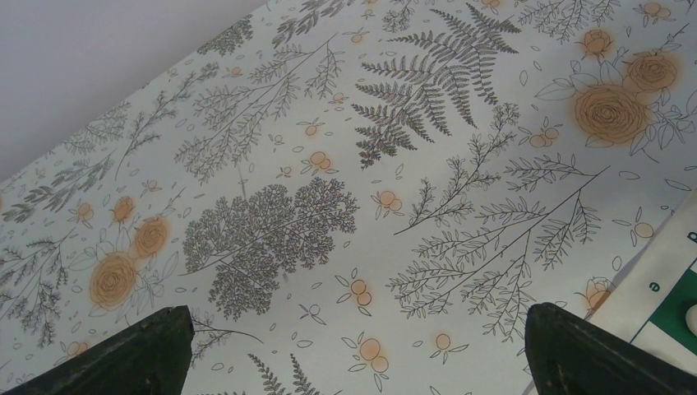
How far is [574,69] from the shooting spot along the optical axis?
0.793ft

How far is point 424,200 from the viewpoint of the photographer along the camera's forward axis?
23.4cm

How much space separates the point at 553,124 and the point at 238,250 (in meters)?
0.23

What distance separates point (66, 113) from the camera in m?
0.32

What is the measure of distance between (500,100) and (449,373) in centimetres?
17.9

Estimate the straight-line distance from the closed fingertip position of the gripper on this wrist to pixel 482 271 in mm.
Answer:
141

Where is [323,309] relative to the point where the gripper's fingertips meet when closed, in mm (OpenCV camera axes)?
(-19, 37, 129)

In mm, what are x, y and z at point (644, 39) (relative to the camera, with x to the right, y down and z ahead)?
(200, -107, 239)

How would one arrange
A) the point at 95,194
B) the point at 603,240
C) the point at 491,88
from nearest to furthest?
the point at 603,240, the point at 491,88, the point at 95,194

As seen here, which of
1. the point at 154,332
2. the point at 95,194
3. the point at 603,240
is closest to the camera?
the point at 154,332

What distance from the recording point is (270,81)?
0.29 metres

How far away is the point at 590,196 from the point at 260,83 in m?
0.25

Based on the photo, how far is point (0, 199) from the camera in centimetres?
31.2

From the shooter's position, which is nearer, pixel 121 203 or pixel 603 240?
pixel 603 240

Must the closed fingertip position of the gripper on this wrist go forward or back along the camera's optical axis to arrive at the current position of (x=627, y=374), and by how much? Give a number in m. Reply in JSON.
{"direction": "back", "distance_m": 0.036}

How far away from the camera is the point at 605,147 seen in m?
0.22

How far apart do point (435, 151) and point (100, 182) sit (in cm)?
27.3

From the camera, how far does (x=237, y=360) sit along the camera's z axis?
225mm

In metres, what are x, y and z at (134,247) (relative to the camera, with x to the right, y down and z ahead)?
(-0.164, 0.038, 0.268)

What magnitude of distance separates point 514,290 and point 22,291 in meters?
0.36

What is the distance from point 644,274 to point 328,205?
18.8cm

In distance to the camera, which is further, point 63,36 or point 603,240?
point 63,36

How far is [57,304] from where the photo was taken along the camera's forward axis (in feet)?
0.87

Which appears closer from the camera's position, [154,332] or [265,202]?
[154,332]

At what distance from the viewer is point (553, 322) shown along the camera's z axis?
0.08m

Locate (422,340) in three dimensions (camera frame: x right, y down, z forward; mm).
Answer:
(42, 84, 207)

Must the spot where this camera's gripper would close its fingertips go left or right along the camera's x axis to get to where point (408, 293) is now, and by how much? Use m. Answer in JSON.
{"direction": "right", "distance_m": 0.034}
